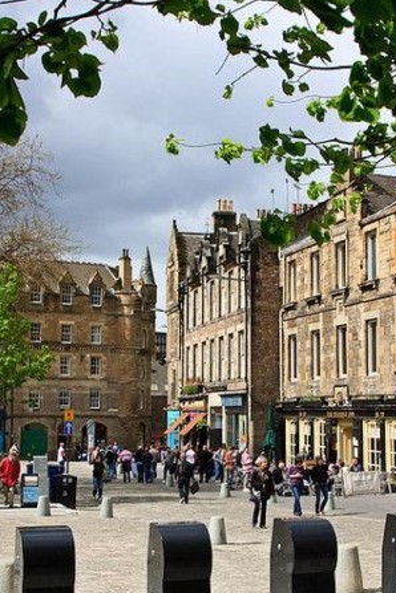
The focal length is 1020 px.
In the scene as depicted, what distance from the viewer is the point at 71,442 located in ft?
260

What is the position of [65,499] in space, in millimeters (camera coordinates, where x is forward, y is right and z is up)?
(28307, -3669, -5641)

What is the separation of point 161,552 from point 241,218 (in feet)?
136

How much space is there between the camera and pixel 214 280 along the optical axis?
54.9 metres

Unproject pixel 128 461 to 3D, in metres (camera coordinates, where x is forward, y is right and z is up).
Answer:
(44.72, -3.06, -7.22)

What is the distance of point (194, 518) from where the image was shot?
2494 centimetres

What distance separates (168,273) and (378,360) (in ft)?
99.6

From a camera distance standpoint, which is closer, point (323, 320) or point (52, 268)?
point (52, 268)

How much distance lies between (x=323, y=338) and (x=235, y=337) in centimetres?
985

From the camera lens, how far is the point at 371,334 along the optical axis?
36955 mm

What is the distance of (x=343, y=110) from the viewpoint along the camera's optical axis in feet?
28.9

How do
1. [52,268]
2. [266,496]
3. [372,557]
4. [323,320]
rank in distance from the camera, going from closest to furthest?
[372,557] < [266,496] < [52,268] < [323,320]

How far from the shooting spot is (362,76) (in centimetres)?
702

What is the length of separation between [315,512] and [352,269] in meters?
13.9

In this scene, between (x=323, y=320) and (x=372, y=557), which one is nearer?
(x=372, y=557)

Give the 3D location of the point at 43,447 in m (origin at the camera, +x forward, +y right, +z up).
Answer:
(77.17, -11.68, -11.43)

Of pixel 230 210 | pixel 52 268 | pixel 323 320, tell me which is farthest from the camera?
pixel 230 210

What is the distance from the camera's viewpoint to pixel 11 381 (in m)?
39.6

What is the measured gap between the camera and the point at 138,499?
3252cm

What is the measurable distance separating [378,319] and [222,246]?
18.7 meters

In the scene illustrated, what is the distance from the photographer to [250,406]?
47.5m

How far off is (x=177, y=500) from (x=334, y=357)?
35.8ft

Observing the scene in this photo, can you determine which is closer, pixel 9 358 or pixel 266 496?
pixel 266 496
